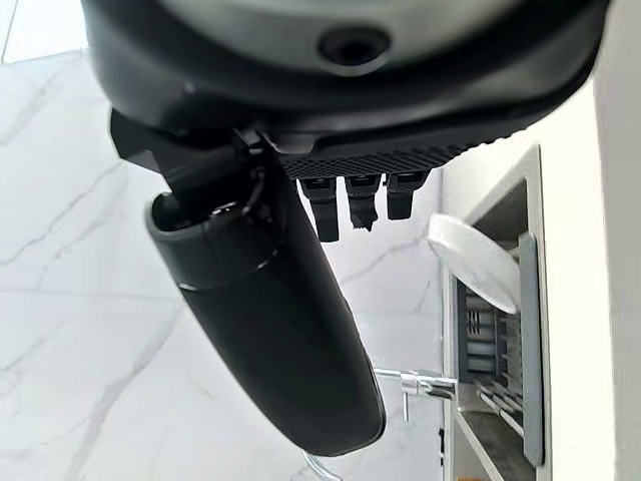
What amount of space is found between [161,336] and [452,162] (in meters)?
0.718

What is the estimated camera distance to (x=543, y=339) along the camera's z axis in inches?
9.38

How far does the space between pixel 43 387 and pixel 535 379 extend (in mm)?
1002

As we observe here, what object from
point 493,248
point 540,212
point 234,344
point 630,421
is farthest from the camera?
point 493,248

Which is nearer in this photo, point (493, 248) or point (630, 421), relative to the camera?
point (630, 421)

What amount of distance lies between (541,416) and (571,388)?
2.01 inches

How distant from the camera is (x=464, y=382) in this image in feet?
1.700

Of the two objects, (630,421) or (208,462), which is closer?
(630,421)

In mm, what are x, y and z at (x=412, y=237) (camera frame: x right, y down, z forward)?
(216, -31, 713)

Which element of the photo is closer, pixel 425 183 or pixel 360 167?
pixel 360 167

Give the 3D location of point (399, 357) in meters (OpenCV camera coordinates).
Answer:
(0.178, 0.241, 0.686)

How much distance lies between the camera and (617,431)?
0.162 m

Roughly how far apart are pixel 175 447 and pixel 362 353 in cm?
77.6

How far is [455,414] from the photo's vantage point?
21.05 inches

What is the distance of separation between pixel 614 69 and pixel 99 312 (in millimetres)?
931

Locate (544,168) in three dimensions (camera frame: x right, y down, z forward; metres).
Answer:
(0.177, -0.065, 0.240)

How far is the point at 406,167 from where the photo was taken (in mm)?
82

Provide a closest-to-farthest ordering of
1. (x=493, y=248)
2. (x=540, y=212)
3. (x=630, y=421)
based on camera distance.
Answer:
(x=630, y=421), (x=540, y=212), (x=493, y=248)

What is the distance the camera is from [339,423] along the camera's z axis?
2.93 inches

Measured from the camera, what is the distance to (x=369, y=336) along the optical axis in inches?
27.79

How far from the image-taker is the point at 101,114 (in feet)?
2.553

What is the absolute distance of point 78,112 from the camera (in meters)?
0.791

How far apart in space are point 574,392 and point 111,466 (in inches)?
35.10
